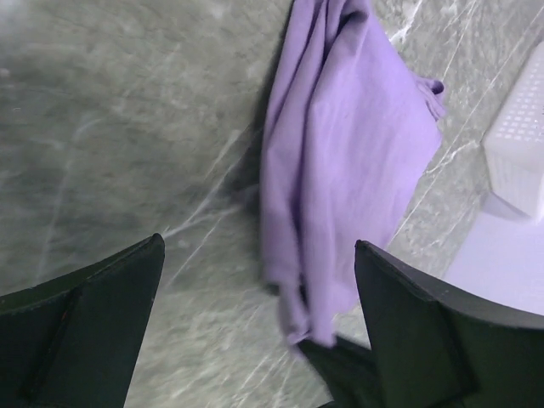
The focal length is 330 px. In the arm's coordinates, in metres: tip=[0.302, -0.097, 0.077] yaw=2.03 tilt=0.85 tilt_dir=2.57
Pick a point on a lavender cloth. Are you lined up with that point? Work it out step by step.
Lavender cloth: at (352, 135)
Going straight down, the gripper lands at: (181, 197)
Offset right in the picture: about 0.127 m
Offset up in the picture: about 0.018 m
Picture right, in the arm's axes = (cos(yaw), sin(yaw)) = (cos(2.03), sin(2.03)) = (-0.443, 0.896)
Picture up, in the arm's axes = (-sin(yaw), cos(yaw)) = (-0.896, -0.443)
Move = offset right * picture right + offset up * picture up = 0.127 * (-0.443, 0.896) + 0.018 * (-0.896, -0.443) = (-0.072, 0.106) m
New position = tip + move = (0.302, -0.097) + (-0.072, 0.106) = (0.230, 0.009) m
Distance to move = sqrt((-0.072)^2 + 0.106^2) = 0.128 m
Lined up (within 0.02 m)? 0.128 >= 0.02, so no
